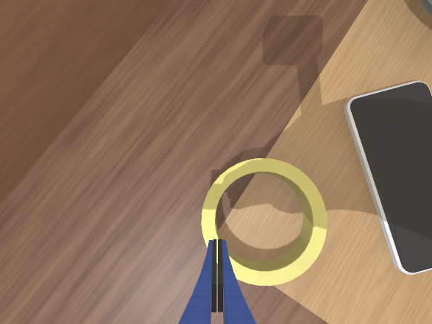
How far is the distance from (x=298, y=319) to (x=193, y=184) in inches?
5.72

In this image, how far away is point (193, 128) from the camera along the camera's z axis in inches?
8.51

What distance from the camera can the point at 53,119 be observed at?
42.5cm

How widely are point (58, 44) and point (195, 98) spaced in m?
0.266

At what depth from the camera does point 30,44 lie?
0.312 meters

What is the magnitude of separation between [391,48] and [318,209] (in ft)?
0.553

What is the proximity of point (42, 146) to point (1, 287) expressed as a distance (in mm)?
304

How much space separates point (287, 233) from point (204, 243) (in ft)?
0.242

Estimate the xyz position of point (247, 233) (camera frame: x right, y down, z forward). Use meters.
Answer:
(0.027, 0.062, 0.203)

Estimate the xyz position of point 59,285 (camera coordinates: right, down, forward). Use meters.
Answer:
(-0.136, 0.108, 0.206)

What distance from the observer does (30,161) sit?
43.9cm

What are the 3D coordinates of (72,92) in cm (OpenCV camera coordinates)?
(-25.3, -12.3, 42.0)

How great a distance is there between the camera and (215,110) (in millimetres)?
217

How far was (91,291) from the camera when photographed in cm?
20.4

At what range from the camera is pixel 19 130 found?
14.99 inches

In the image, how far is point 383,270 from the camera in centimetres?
19.5

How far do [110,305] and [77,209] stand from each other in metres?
0.088

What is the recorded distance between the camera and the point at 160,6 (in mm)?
464
